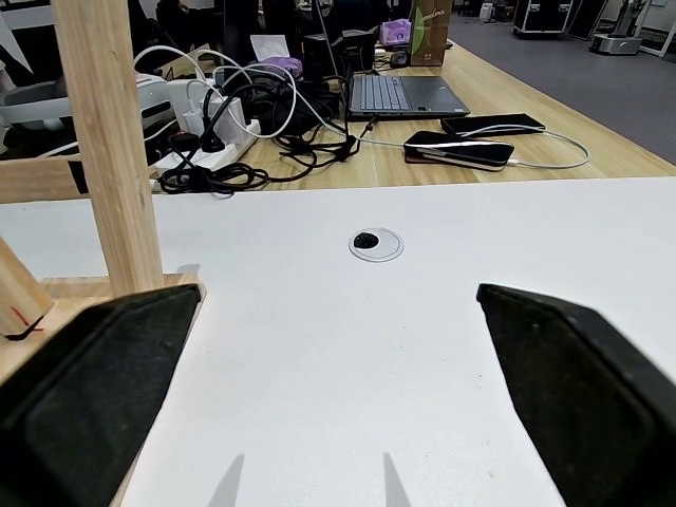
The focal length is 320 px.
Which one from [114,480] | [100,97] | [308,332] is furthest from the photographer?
[308,332]

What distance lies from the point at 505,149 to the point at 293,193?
1.107 ft

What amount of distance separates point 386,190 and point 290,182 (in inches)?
5.61

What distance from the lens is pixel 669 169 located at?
1.514 ft

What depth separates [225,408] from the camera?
215mm

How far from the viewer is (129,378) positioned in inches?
2.63

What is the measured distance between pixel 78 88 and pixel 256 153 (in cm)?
39.9

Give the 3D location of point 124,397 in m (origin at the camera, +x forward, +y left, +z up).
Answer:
(0.065, 0.043, -0.025)

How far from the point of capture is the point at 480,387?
0.724ft

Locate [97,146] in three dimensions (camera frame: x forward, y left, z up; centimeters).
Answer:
(18.9, 14.1, 7.5)

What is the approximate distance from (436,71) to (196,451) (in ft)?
3.688

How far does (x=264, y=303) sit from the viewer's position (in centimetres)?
28.5

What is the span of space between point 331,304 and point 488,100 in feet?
2.307

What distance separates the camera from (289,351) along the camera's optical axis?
246mm

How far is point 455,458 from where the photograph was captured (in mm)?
189

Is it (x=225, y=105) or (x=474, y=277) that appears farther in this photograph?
(x=225, y=105)

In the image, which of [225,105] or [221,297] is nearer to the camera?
[221,297]

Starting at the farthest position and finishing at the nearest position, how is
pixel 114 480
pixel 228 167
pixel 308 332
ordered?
pixel 228 167, pixel 308 332, pixel 114 480

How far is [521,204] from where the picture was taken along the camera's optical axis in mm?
392

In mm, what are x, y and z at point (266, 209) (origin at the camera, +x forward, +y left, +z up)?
(403, 90, 80)

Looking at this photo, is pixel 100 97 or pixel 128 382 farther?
pixel 100 97

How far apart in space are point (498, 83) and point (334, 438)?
965 mm

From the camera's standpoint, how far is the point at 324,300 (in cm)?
28.6
